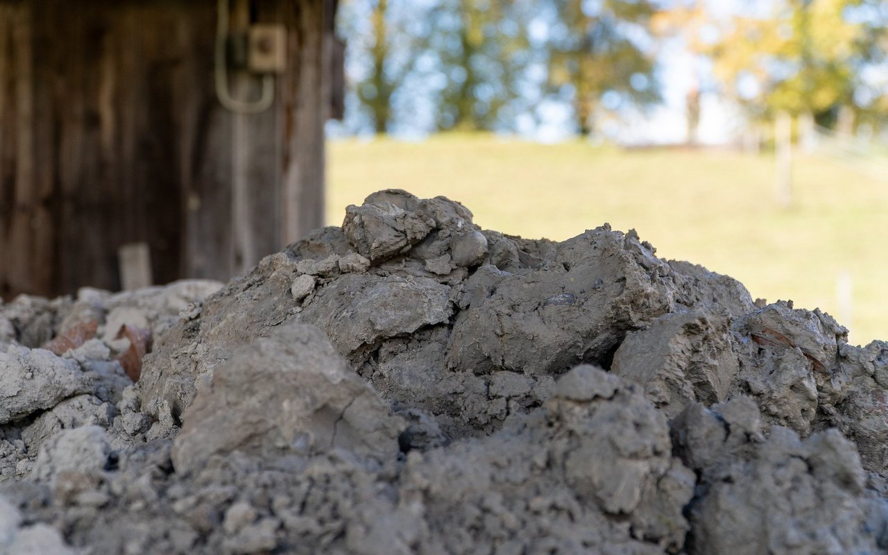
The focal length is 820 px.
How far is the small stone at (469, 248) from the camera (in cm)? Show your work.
Opposite edges: (450, 248), (488, 248)
Physical size: about 10.2 cm
Size in pixels = 488 - 450 = 38 px
Depth = focal length * physical size / size in pixels = 820 * 10.2 / 38 = 220.1 cm
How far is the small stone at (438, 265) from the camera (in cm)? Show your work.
Opposite edges: (425, 265), (455, 265)
Physical size: about 8.2 cm
Size in pixels = 455 - 425 = 30 px
Depth = focal length * physical size / size in pixels = 820 * 8.2 / 30 = 224.1 cm
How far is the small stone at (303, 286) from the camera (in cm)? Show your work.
Opposite edges: (302, 274), (302, 299)
Physical size: about 6.9 cm
Size in pixels = 299 - 274 = 25 px
Depth = focal length * physical size / size in pixels = 820 * 6.9 / 25 = 226.3 cm
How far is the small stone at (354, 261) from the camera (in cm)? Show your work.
Opposite edges: (338, 262), (370, 262)
Physical size: about 8.7 cm
Size in pixels = 370 - 338 = 32 px
Depth = focal length * physical size / size in pixels = 820 * 8.7 / 32 = 222.9 cm
